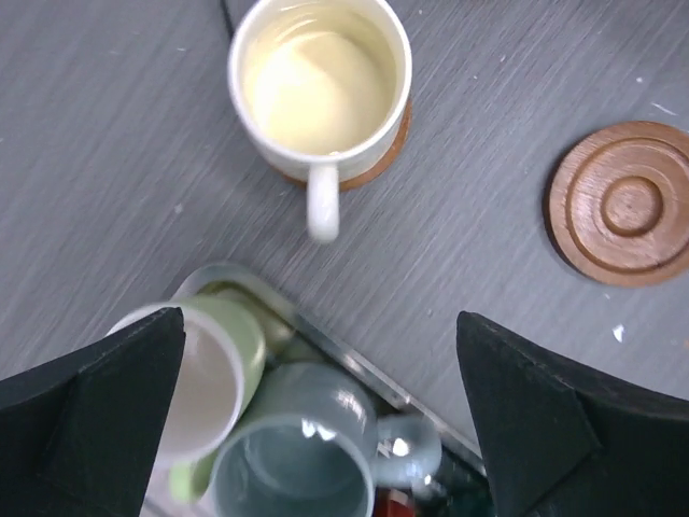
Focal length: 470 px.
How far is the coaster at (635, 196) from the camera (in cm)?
31.1
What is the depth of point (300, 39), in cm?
25.8
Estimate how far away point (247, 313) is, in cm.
31.8
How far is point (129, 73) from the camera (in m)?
0.33
